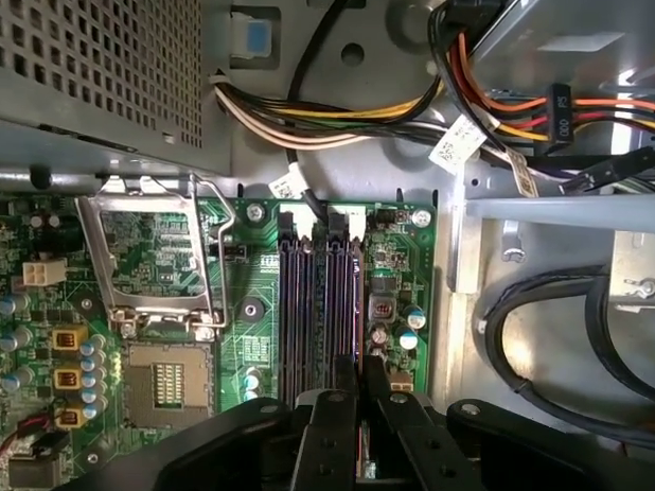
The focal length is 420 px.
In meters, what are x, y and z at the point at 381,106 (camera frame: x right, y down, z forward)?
(0.024, -0.061, 0.186)

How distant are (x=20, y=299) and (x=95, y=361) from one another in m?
0.044

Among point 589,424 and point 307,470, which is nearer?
point 307,470

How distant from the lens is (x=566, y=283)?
18.6 centimetres

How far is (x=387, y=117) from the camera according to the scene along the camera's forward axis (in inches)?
7.08

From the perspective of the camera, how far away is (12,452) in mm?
196

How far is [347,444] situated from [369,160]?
0.130 meters

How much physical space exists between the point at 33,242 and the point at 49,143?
120 mm

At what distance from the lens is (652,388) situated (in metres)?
0.175

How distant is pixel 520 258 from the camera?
0.197 m

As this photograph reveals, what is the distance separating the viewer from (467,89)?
14.2 centimetres

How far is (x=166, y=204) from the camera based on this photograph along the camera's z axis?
0.160 meters

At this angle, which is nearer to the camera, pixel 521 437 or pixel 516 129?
pixel 521 437

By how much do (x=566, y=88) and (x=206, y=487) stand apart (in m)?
0.173

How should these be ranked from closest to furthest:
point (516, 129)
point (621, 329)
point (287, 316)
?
point (516, 129), point (287, 316), point (621, 329)

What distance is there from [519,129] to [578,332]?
0.112m

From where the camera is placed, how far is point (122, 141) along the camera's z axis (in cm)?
9.4

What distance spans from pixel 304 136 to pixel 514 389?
0.500ft

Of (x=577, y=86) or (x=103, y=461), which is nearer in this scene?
(x=577, y=86)

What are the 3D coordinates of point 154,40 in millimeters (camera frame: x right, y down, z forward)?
(-46, -54, 111)

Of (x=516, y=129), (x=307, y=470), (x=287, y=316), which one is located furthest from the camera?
(x=287, y=316)

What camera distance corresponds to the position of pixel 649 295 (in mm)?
141

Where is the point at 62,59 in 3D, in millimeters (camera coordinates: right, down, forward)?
(-46, -32, 73)
